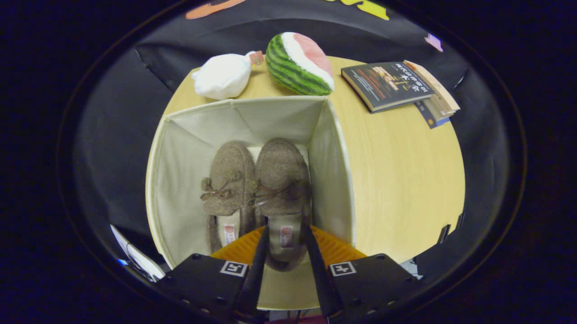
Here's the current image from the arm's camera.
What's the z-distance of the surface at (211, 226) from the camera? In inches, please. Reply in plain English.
The camera depth at the surface at (211, 226) is 7.5 inches.
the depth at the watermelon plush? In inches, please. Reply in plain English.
Along the camera's viewing axis, the watermelon plush is 8.4 inches out.
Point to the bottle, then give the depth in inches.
I don't see any bottle in this image.
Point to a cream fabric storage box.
(333, 152)
